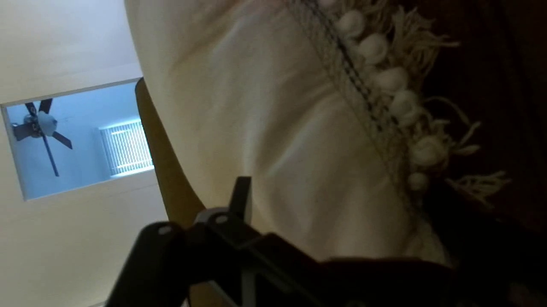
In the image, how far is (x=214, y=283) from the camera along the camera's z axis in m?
0.12

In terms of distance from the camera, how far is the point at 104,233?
2.42m

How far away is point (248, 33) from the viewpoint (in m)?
0.18

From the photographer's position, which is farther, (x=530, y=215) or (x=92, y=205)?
(x=92, y=205)

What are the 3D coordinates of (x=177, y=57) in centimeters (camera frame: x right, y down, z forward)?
(-6.4, -6.4, 20.7)

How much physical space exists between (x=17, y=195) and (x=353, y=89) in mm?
2918

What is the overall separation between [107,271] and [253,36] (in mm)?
2718

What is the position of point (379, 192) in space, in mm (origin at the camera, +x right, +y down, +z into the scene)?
(49, 18, 147)

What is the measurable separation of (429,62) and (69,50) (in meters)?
3.04

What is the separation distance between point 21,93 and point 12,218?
37.03 inches

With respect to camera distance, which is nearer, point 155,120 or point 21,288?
point 155,120

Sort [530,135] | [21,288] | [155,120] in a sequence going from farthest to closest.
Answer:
[21,288] → [155,120] → [530,135]

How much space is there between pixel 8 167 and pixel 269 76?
292.4 centimetres

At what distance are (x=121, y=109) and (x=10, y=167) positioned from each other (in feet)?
3.52

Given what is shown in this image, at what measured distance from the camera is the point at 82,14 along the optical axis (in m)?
2.58

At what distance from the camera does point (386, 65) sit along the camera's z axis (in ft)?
0.52

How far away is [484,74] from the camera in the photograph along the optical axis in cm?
16.4

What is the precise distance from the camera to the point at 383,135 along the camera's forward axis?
0.15 metres

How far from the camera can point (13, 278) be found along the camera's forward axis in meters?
2.23

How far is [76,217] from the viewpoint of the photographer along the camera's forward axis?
238.5cm

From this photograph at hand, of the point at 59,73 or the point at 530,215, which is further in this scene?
the point at 59,73

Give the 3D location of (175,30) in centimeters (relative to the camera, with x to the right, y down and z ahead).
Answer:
(-6.5, -8.1, 20.3)

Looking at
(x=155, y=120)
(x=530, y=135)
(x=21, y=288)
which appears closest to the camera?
(x=530, y=135)
